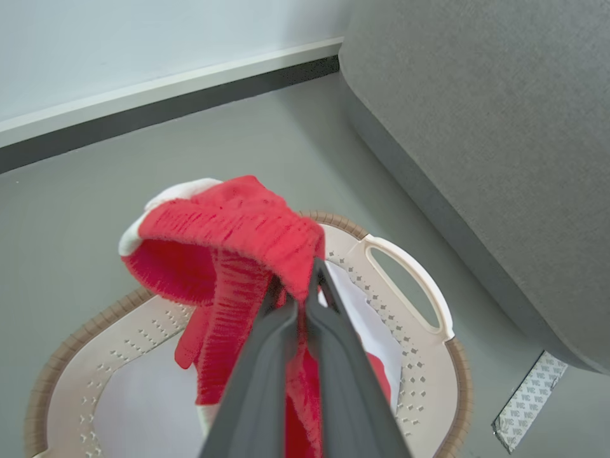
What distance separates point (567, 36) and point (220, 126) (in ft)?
1.443

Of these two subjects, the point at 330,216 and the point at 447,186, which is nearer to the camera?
the point at 330,216

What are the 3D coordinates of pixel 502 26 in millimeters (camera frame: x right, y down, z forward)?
(182, -186, 289)

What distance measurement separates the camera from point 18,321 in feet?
1.042

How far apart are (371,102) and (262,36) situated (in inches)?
8.10

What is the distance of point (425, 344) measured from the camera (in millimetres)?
283

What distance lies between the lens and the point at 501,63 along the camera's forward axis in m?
0.299

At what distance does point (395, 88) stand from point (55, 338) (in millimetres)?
498

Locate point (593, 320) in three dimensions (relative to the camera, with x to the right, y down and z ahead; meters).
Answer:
(0.299, 0.094, 0.315)

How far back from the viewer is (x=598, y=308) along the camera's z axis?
12.09 inches

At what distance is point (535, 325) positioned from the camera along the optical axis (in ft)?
1.280

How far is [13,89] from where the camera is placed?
338 mm

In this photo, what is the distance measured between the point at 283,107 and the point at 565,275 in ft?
1.572

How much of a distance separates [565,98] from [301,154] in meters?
0.347

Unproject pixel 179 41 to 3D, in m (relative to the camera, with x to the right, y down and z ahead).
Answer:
(-0.169, -0.253, 0.416)

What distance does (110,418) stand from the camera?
244 millimetres

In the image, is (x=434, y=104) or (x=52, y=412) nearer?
(x=52, y=412)

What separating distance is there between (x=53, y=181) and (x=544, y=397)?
755 mm

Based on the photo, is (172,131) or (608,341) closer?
(608,341)

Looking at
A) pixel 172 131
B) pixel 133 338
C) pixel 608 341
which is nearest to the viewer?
pixel 133 338

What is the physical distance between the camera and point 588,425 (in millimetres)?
433

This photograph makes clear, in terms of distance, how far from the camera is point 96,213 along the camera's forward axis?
397 millimetres

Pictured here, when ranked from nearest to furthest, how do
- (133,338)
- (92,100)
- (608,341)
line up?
(133,338) < (608,341) < (92,100)
